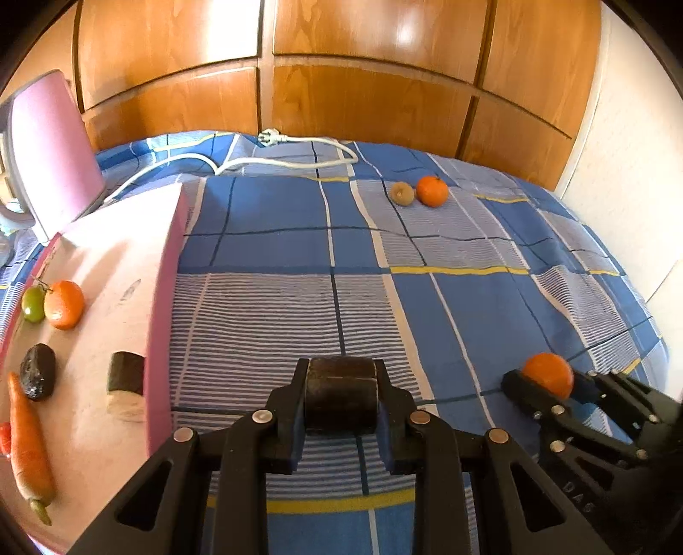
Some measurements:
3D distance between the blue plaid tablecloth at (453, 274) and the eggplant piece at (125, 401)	236 mm
